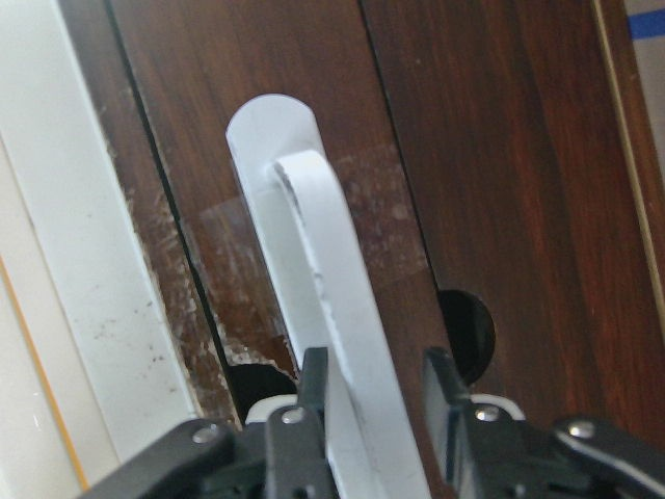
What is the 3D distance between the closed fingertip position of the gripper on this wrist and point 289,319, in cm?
3.2

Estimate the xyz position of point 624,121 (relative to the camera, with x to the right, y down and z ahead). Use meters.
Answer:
(0.117, -0.052, 0.199)

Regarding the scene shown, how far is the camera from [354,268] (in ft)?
0.439

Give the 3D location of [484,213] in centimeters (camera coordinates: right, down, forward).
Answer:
(5.5, -1.3, 18.5)

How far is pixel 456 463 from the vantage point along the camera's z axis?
0.116 meters

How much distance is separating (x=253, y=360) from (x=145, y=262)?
4.7 centimetres

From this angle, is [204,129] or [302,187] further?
[204,129]

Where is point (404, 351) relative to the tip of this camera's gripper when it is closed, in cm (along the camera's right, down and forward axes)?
(1.2, 0.0, 2.0)

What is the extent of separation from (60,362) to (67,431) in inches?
0.88

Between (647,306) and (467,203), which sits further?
(647,306)

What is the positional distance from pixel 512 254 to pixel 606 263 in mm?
44

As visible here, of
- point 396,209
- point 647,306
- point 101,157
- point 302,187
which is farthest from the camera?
point 647,306

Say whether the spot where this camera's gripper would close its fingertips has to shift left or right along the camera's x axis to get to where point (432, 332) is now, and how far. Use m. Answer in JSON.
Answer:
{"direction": "right", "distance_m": 0.023}

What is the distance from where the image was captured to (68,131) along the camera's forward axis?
5.88 inches

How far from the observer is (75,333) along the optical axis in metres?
0.153

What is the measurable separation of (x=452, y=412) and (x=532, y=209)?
0.104 m

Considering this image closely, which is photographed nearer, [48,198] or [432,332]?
[48,198]

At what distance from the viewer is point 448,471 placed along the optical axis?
0.394 feet

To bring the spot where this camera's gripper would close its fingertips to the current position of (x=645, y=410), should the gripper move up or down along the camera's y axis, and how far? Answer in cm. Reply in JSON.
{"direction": "down", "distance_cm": 3.1}

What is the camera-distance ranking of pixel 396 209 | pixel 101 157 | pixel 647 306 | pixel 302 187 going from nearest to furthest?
pixel 302 187, pixel 101 157, pixel 396 209, pixel 647 306

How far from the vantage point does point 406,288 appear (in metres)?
0.178

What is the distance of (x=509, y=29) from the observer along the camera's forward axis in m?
0.185

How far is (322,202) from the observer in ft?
0.431

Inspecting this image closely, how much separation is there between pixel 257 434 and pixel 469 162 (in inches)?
4.88

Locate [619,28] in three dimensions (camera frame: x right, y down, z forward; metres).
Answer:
(0.113, -0.089, 0.196)

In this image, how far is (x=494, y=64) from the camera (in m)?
0.184
